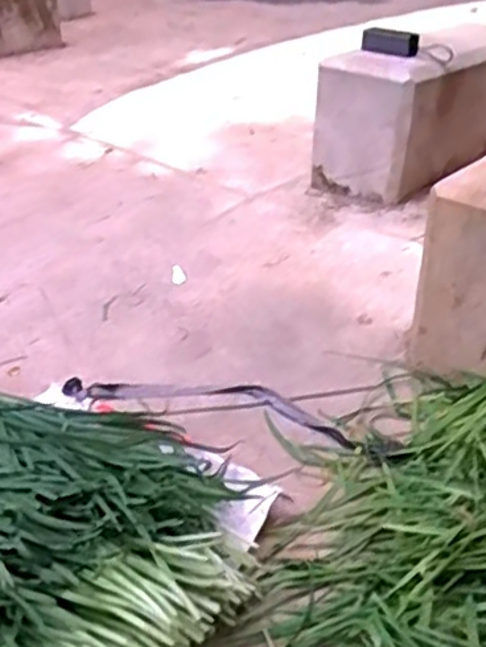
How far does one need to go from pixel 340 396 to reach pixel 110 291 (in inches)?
19.43

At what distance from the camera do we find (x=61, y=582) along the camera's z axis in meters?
0.704

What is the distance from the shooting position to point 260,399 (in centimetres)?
111.6

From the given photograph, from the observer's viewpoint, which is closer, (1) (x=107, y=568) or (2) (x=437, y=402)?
(1) (x=107, y=568)

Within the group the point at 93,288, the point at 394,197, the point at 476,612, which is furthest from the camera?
the point at 394,197

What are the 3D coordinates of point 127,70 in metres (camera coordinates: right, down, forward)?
(-0.386, -0.844, 2.539)

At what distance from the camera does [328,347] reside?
1.233m

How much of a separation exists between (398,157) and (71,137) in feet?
2.946

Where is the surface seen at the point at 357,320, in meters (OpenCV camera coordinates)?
(0.193, -0.006, 1.302)

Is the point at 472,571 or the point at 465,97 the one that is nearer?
the point at 472,571

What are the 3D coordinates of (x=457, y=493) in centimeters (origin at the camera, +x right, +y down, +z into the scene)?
(24.3, 19.2, 87.8)

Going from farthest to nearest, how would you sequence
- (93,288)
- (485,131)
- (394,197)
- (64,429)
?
(485,131)
(394,197)
(93,288)
(64,429)

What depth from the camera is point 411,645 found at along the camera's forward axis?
0.753m

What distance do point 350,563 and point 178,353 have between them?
48.4 centimetres

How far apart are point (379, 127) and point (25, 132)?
96.7cm

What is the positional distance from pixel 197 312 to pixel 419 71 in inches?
26.63

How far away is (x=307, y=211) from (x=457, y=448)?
32.66 inches

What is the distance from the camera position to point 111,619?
692 millimetres

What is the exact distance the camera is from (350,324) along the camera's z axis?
4.231 ft

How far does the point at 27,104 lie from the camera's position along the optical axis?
225.9 centimetres

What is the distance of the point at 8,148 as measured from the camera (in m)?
1.955

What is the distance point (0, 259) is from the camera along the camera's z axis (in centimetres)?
145.6

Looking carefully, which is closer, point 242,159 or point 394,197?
point 394,197
